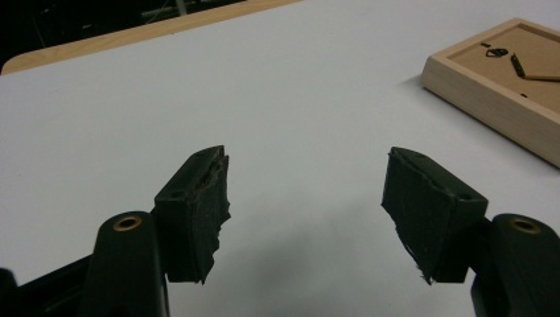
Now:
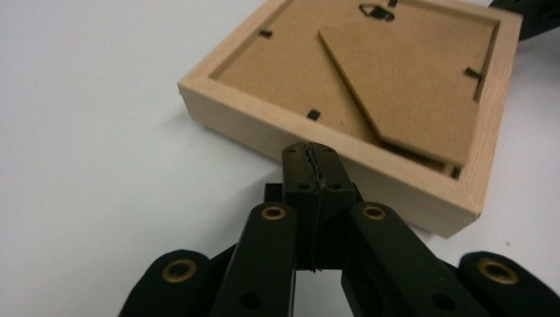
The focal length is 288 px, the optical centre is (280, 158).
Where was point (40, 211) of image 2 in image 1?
[267, 158]
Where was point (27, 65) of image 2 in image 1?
[231, 77]
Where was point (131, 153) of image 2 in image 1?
[315, 133]
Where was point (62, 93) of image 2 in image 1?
[259, 95]
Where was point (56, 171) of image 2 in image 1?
[269, 138]
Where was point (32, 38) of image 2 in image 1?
[229, 62]
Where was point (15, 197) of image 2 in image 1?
[249, 150]
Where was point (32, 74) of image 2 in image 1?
[236, 83]
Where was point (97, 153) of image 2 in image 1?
[293, 131]
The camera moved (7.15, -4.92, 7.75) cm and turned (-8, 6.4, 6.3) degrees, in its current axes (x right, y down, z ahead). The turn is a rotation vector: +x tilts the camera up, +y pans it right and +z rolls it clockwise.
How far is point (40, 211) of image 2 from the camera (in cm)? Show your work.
Same point in image 1: (267, 158)
Lens distortion: small
Corrected for the turn = (267, 158) rotated by (8, -6.4, -6.3) degrees = (232, 121)
Parallax in x = 232 − 40 = 192 px
Pixels from centre = 232 − 280 = -48 px
Depth = (focal length × move right − pixels from centre × move ahead) ÷ parallax = (288 × 7.15 − (-48) × 7.75) ÷ 192 = (2059.2 − (-372)) ÷ 192 = 2431.2 ÷ 192 = 12.7 cm
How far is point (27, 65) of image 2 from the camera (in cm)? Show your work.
Same point in image 1: (231, 77)
Lens distortion: small
Corrected for the turn = (231, 77) rotated by (8, -6.4, -6.3) degrees = (182, 37)
Parallax in x = 182 − 27 = 155 px
Pixels from centre = 182 − 280 = -98 px
Depth = (focal length × move right − pixels from centre × move ahead) ÷ parallax = (288 × 7.15 − (-98) × 7.75) ÷ 155 = (2059.2 − (-759.5)) ÷ 155 = 2818.7 ÷ 155 = 18.2 cm
